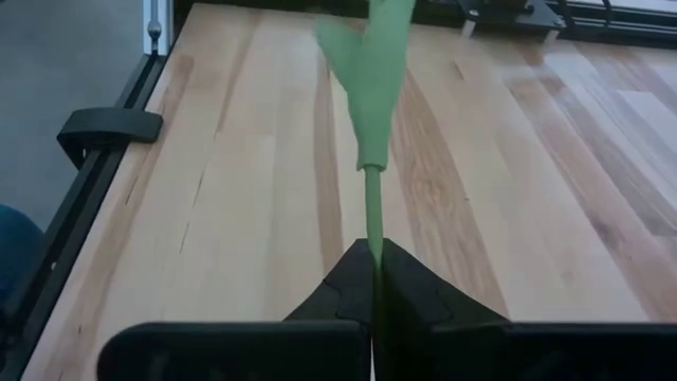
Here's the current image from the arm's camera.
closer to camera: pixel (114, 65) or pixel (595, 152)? I'd say pixel (595, 152).
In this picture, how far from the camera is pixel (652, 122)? Around 33.4 centimetres.
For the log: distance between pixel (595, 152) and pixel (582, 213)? Estimated: 8.1 centimetres.
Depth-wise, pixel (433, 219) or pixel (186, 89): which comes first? Looks like pixel (433, 219).
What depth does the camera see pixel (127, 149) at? It's 22.8 centimetres away.
